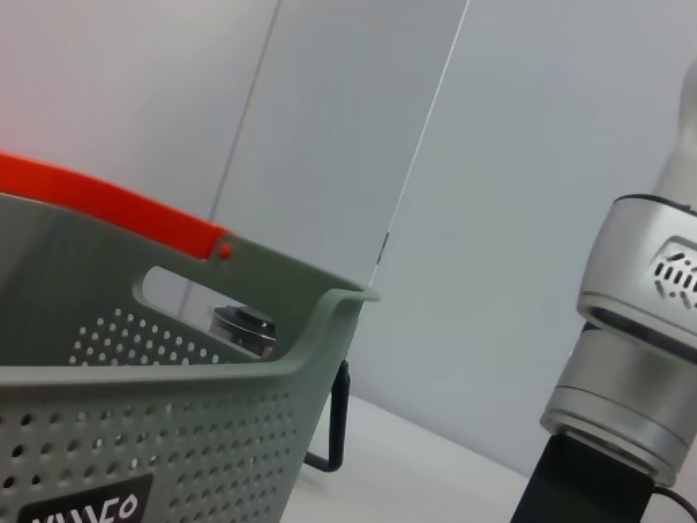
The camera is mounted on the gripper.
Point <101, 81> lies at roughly 569 mm from the camera.
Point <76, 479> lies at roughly 275 mm from the camera.
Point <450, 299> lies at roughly 1007 mm from the camera.
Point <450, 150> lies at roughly 1028 mm from the camera.
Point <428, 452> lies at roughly 895 mm from the camera.
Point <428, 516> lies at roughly 700 mm from the camera.
